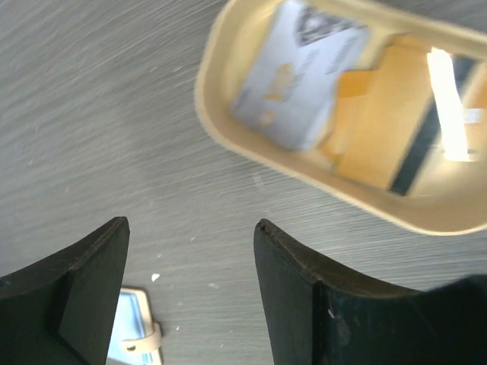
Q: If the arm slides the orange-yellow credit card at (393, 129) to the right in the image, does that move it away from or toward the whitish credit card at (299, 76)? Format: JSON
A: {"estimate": "away from"}
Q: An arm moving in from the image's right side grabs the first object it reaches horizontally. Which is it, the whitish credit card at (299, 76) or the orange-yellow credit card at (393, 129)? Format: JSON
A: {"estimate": "the orange-yellow credit card"}
